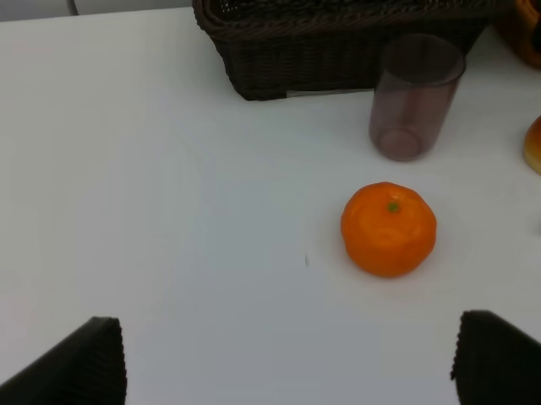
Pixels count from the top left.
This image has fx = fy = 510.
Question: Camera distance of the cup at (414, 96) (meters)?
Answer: 0.429 meters

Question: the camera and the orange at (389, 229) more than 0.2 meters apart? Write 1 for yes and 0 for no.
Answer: 1

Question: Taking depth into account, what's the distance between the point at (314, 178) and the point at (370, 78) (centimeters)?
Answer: 13.7 centimeters

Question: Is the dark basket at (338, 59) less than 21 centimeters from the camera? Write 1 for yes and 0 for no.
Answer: 0

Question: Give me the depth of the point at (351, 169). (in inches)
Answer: 19.4 inches

